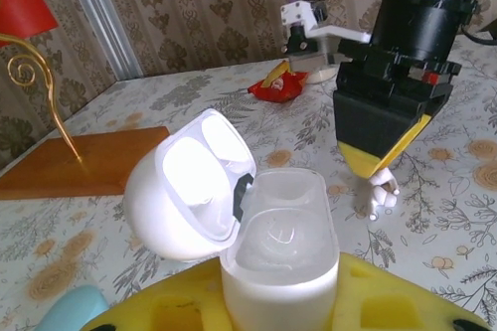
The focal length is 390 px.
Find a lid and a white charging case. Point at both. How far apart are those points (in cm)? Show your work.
Lid: at (189, 186), depth ≈ 7.3 cm
White charging case: at (277, 281), depth ≈ 6.0 cm
Offset in the image plane ≈ 2.1 cm
Depth offset = 7.3 - 6.0 = 1.3 cm
Total distance = √(offset in the image plane² + depth offset²) = √(2.1² + 1.3²) = 2.5 cm
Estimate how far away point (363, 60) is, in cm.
25.4
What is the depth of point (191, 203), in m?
0.071
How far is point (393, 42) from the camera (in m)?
0.262
